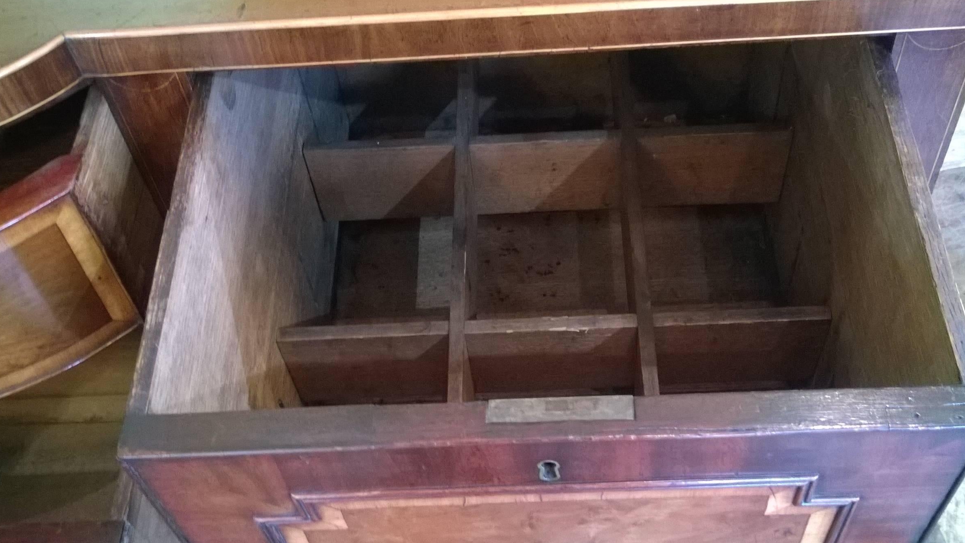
Estimate depth: the inlaid rectangular panel located at 608,531. Report lengths in inches.
Answer: ~25.0 inches.
Quick question, how long is the wooden drawer divider located at 552,337? Report lengths in inches.
Answer: ~14.4 inches.
What depth does the camera see the wooden drawer divider located at 552,337 at? Report lengths in inches.
Answer: ~29.5 inches.
